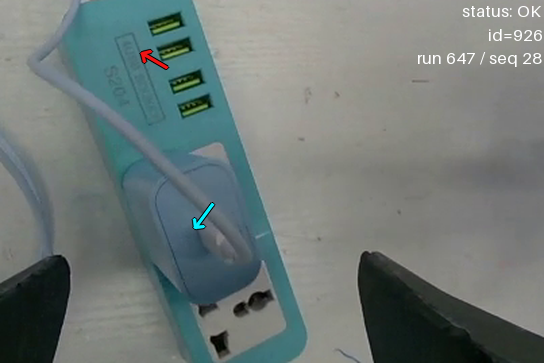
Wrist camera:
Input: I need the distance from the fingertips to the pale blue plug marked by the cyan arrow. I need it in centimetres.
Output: 1.9
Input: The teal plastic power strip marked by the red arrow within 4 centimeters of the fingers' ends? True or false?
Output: false
